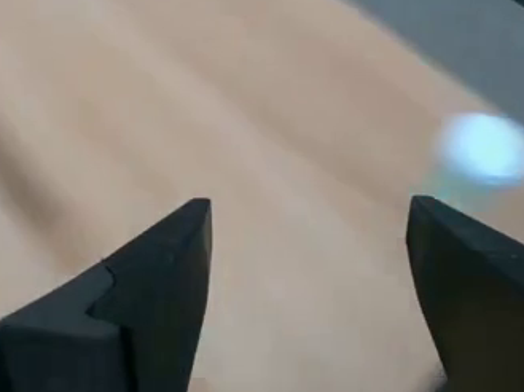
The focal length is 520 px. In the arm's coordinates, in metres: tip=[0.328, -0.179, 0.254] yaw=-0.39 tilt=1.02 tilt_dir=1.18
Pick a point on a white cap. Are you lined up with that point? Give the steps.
White cap: at (488, 145)
Going straight down, the gripper lands at: (293, 360)
Error right in the image ≈ 0.099 m
Error up in the image ≈ 0.100 m
Image right, in the arm's axes = (cos(yaw), sin(yaw)) = (cos(-0.39), sin(-0.39)) = (0.925, -0.380)
Image up, in the arm's axes = (-sin(yaw), cos(yaw)) = (0.380, 0.925)
Move = error right * image right + error up * image up = 0.099 * (0.925, -0.380) + 0.100 * (0.380, 0.925) = (0.130, 0.055) m
Goal = tip + move = (0.328, -0.179) + (0.130, 0.055) = (0.458, -0.124) m
Length of the move = sqrt(0.130^2 + 0.055^2) = 0.141 m
Lined up (within 0.02 m)? 0.141 >= 0.02, so no
